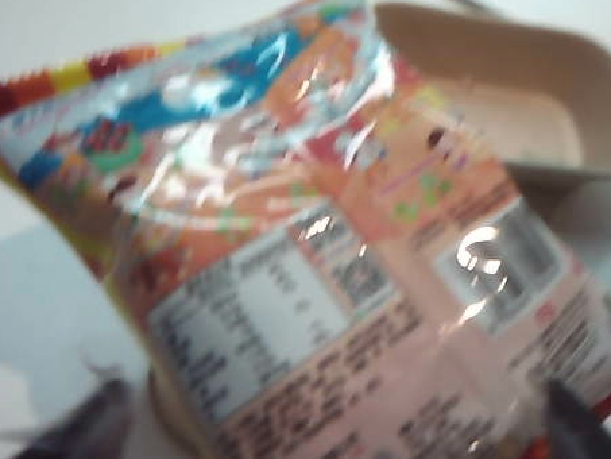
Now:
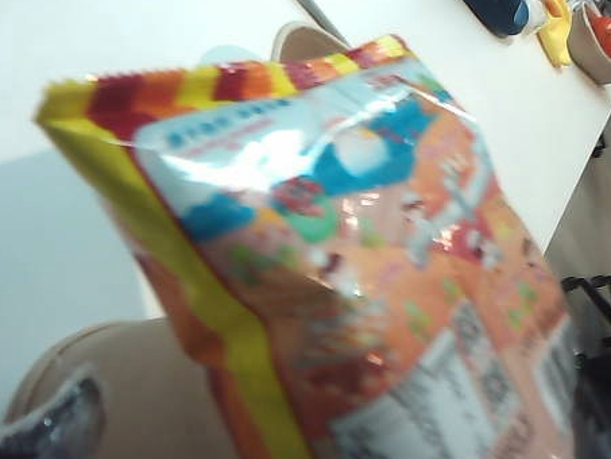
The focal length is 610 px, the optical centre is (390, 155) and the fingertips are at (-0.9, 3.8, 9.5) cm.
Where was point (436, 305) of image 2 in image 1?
[269, 208]
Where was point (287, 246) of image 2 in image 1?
[85, 178]
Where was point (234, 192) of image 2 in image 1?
[50, 147]
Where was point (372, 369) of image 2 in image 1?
[164, 269]
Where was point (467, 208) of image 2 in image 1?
[336, 114]
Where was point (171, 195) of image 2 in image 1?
[11, 162]
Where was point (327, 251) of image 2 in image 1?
[120, 177]
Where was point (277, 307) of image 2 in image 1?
[97, 229]
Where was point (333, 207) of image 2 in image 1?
[141, 140]
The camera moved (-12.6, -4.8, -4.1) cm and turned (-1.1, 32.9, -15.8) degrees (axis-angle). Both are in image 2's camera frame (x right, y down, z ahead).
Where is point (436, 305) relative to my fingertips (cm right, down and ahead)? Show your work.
Same point in image 1: (269, 208)
Lens distortion: small
Without the rotation = (269, 208) rotated by (1.1, -32.9, 15.8) degrees = (-209, 104)
Shift in x = -209 - 436 = -645 px
Pixels from centre = -209 - 390 = -599 px
Depth = (focal length · move right - pixels from centre · move ahead) / shift = (610 · (-12.6) - (-599) · (-4.1)) / (-645) = (-7686 - 2455.9) / (-645) = -10141.9 / (-645) = 15.7 cm
Right of the camera = (x - centre x) · depth / focal length = (436 - 390) · 15.7 / 610 = 1.2 cm
Down from the camera = (y - centre y) · depth / focal length = (305 - 155) · 15.7 / 610 = 3.9 cm
From the fingertips = (right, down, depth) - fingertips = (1.2, 3.9, 15.7) - (-0.9, 3.8, 9.5) = (2.1, 0.1, 6.2) cm
Between the fingers? no
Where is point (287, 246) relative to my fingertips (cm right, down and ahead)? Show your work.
Same point in image 1: (85, 178)
Lens distortion: small
Without the rotation = (85, 178) rotated by (1.1, -32.9, 15.8) degrees = (-624, -43)
Shift in x = -624 - 287 = -911 px
Pixels from centre = -624 - 390 = -1014 px
Depth = (focal length · move right - pixels from centre · move ahead) / shift = (610 · (-12.6) - (-1014) · (-4.1)) / (-911) = (-7686 - 4157.4) / (-911) = -11843.4 / (-911) = 13.0 cm
Right of the camera = (x - centre x) · depth / focal length = (287 - 390) · 13.0 / 610 = -2.2 cm
Down from the camera = (y - centre y) · depth / focal length = (246 - 155) · 13.0 / 610 = 1.9 cm
From the fingertips = (right, down, depth) - fingertips = (-2.2, 1.9, 13.0) - (-0.9, 3.8, 9.5) = (-1.3, -1.9, 3.5) cm
Between the fingers? no
